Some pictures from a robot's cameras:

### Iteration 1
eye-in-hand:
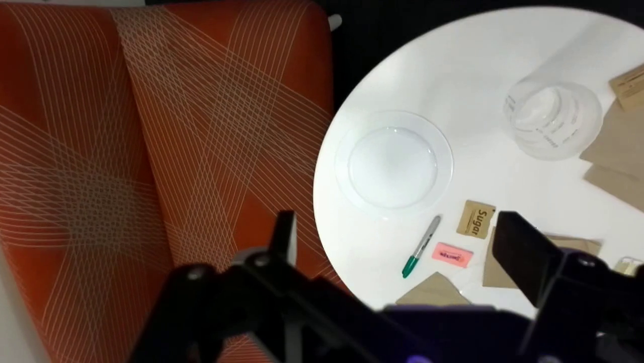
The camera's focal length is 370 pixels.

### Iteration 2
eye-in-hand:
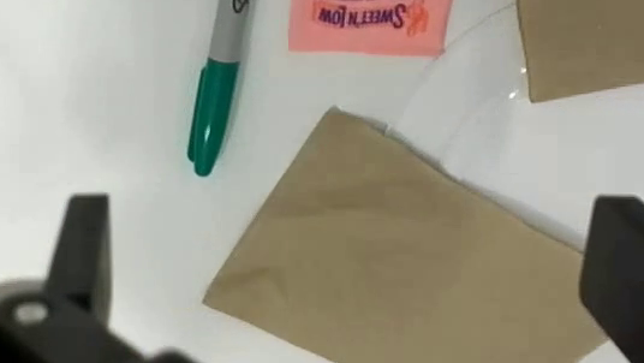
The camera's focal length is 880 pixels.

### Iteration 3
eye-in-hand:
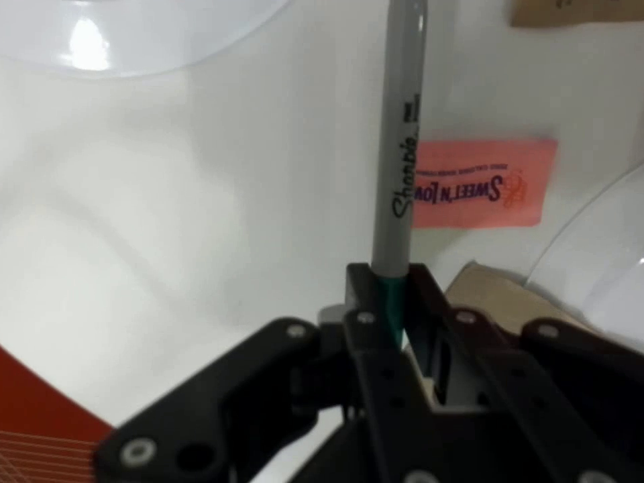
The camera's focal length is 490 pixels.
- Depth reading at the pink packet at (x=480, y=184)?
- 0.188 m
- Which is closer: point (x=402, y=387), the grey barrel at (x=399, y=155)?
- Point (x=402, y=387)
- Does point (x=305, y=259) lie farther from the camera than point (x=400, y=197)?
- Yes
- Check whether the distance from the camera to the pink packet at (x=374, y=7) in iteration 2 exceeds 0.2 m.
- Yes
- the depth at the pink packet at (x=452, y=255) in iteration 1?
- 0.642 m
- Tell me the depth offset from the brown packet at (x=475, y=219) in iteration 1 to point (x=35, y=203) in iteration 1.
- 0.100 m
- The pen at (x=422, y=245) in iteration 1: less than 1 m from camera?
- Yes
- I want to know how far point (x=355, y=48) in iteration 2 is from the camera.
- 0.355 m
